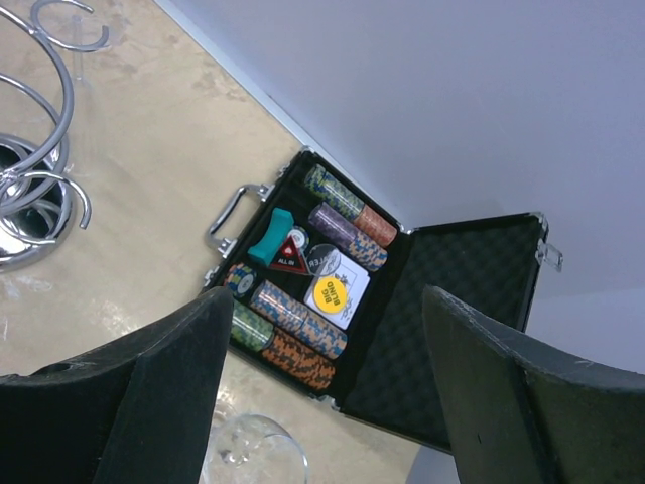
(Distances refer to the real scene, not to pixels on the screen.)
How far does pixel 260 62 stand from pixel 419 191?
30.9cm

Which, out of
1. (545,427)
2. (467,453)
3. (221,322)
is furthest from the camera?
(221,322)

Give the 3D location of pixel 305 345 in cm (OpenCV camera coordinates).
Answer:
(-3.2, 12.6, 51.4)

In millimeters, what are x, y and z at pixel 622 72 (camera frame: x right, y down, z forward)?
(276, -166, 370)

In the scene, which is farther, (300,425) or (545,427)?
(300,425)

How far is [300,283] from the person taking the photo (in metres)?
0.544

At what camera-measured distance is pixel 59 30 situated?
47.8 cm

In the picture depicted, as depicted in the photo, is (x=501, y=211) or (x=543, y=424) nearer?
(x=543, y=424)

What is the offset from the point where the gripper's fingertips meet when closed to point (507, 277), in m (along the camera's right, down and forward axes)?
(0.210, 0.017, 0.315)

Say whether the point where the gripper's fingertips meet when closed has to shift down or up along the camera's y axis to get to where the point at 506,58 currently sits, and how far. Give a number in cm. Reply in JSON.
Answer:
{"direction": "up", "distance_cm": 21.8}

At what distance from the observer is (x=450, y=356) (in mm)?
115

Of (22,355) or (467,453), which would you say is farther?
(22,355)

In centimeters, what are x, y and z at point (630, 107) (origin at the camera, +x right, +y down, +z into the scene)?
(29.7, -14.0, 38.8)

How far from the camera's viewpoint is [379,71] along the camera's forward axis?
501 millimetres

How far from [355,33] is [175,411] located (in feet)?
1.614

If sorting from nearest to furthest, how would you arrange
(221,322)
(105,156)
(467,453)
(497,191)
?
1. (467,453)
2. (221,322)
3. (105,156)
4. (497,191)

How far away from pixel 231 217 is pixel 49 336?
241 mm

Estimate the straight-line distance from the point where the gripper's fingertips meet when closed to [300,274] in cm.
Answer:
39.9

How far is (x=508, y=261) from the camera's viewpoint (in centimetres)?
47.8

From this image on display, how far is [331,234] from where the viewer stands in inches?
22.14

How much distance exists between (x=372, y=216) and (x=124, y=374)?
53.5 cm

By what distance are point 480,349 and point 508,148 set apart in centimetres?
46.4

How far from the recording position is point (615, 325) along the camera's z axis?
0.529 meters

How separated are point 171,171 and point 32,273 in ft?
0.629

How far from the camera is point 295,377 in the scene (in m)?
0.495

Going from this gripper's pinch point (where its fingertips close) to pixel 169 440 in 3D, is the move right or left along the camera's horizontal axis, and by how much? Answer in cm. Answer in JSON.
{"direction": "left", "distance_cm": 3.6}

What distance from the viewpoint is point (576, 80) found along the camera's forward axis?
395 millimetres
